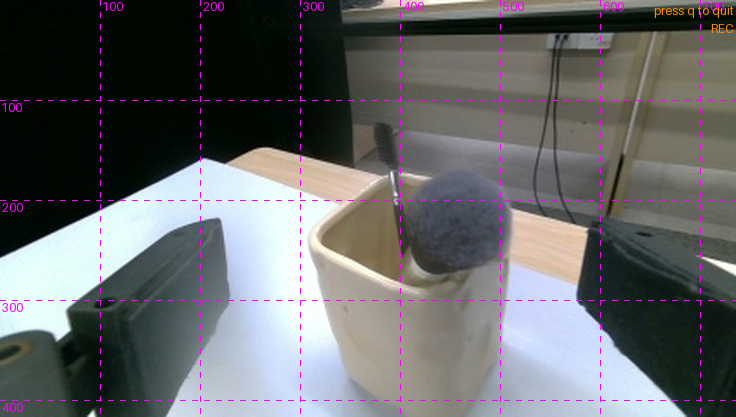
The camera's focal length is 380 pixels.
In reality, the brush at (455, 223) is 1.2 in wide.
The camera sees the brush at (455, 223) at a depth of 4.5 in.
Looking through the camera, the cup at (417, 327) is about 6.0 in away.
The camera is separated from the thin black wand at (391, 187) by 8.6 in.
